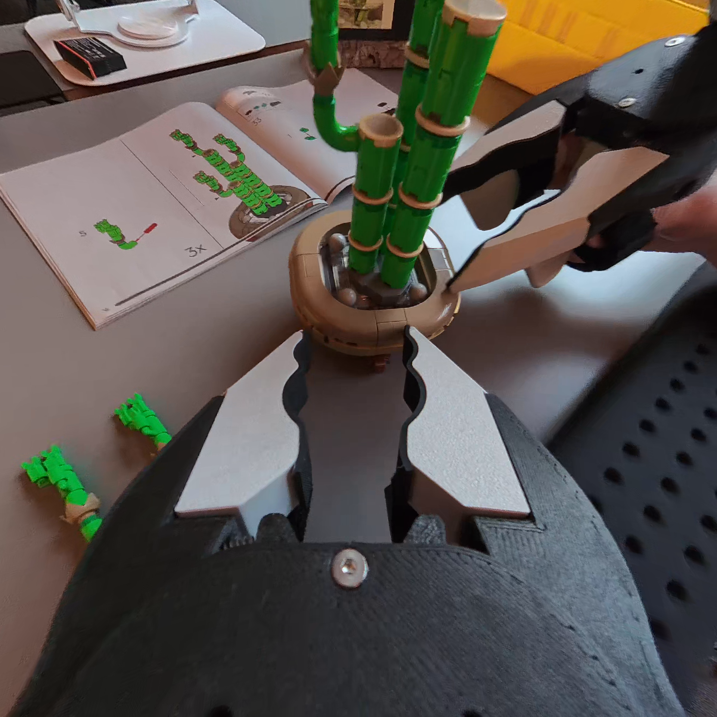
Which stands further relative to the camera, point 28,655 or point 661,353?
point 661,353

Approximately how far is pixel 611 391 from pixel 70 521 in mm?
304

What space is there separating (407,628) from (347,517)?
0.414 feet

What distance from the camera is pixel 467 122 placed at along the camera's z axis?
0.302 ft

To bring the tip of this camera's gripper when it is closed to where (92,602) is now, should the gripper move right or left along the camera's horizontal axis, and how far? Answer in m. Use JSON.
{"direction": "left", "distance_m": 0.044}

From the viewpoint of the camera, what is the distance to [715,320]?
0.723 ft

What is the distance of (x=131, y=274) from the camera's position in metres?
0.211

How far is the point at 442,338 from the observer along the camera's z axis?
215 millimetres

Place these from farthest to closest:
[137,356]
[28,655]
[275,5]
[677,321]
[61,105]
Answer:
1. [275,5]
2. [61,105]
3. [677,321]
4. [137,356]
5. [28,655]

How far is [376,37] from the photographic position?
1.160 feet

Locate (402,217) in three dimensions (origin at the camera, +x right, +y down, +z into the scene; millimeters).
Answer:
(18, -58, 124)

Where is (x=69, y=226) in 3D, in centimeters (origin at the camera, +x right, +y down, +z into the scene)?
(-21.5, -9.8, 22.4)

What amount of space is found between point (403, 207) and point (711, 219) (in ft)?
0.566

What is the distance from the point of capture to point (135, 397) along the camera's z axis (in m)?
0.171

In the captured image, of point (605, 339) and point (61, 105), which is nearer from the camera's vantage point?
point (605, 339)

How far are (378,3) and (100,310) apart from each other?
426 mm

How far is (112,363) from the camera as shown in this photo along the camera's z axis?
184 millimetres

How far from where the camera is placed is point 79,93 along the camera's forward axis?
0.301 m

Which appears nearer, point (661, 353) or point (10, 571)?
point (10, 571)

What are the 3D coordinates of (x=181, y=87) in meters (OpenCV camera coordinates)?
(-0.188, -0.287, 0.318)

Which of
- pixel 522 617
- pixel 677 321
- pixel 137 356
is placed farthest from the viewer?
pixel 677 321

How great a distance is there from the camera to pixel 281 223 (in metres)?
0.241

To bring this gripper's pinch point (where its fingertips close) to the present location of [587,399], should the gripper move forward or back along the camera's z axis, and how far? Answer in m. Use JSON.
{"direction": "forward", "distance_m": 0.047}

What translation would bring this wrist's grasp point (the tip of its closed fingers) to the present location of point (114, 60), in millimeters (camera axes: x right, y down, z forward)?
(-248, -289, 154)

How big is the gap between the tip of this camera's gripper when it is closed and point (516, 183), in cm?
14.7

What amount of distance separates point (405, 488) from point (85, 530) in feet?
0.517

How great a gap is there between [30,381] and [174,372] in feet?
0.255
